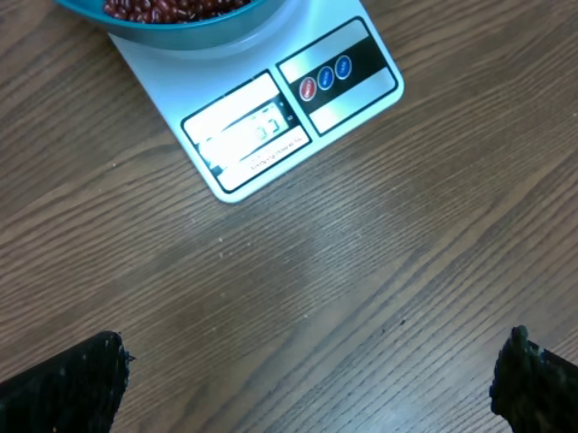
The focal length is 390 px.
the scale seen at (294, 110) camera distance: 262 mm
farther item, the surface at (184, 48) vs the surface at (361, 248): the surface at (361, 248)
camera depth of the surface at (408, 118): 283 mm
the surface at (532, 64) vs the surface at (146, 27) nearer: the surface at (146, 27)
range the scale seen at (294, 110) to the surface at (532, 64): 193 mm
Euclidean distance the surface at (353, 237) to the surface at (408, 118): 97 mm
